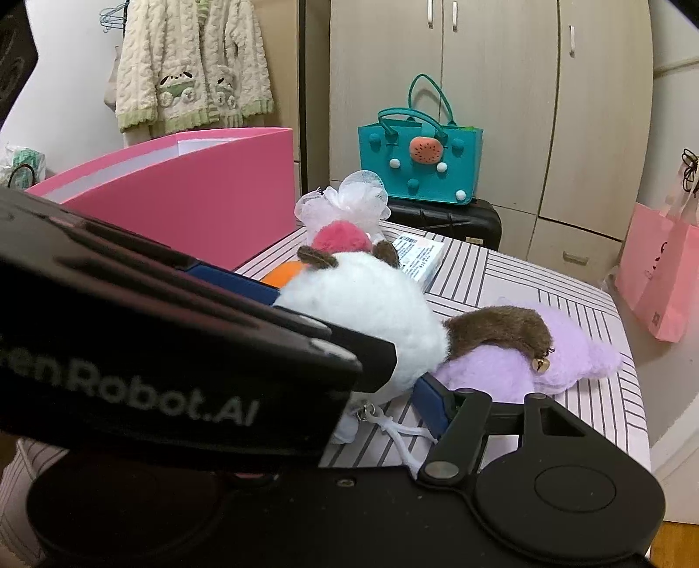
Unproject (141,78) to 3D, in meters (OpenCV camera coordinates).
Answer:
(-0.566, -0.628, 0.614)

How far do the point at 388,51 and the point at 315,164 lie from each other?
0.491m

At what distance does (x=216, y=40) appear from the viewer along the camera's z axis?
0.749 m

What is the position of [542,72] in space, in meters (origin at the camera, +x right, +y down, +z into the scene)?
(0.569, -0.659, 0.621)

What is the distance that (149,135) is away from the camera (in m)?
0.771

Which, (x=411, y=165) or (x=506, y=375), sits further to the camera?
(x=411, y=165)

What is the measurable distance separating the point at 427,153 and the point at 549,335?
0.686 m

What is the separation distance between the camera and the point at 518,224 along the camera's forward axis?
916mm

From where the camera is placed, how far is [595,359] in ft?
0.475

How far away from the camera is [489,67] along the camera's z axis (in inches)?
26.78

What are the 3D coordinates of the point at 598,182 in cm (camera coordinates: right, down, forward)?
(78.8, -37.3, 72.7)

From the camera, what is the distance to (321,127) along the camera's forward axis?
1048 mm

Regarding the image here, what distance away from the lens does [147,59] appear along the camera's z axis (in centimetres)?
59.4

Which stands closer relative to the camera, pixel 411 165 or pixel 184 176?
pixel 184 176

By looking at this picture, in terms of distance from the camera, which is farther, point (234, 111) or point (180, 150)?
point (234, 111)

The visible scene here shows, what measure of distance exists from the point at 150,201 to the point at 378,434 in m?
0.195

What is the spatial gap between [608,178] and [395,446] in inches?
42.23

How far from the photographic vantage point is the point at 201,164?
0.203m

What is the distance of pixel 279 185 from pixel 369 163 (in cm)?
58.4

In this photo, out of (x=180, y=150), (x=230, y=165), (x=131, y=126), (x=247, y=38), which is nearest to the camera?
(x=230, y=165)

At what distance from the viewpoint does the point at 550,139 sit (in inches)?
28.68

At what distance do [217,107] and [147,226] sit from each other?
96.1cm

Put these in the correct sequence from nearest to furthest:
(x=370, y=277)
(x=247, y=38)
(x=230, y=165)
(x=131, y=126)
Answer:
(x=370, y=277) → (x=230, y=165) → (x=131, y=126) → (x=247, y=38)
